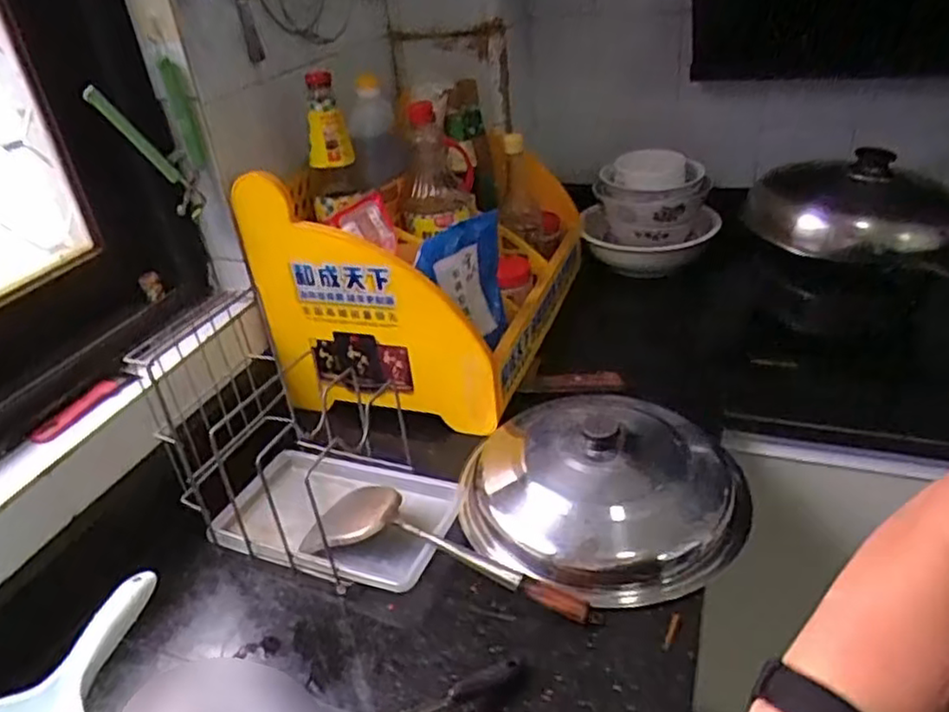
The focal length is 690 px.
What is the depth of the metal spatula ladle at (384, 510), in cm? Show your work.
Opposite edges: (302, 540), (591, 612)
Actual size ≈ 29.8 cm
Size in pixels = √((591 − 302)² + (612 − 540)²) = 298 px
Distance from the camera = focal length × actual size / size in pixels = 690 × 29.8 / 298 = 69.0 cm
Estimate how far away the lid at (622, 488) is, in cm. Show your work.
Opposite edges: (459, 501), (752, 501)
Actual size ≈ 33.2 cm
Size in pixels = 752 − 459 = 293 px
Distance from the camera = focal length × actual size / size in pixels = 690 × 33.2 / 293 = 78.2 cm
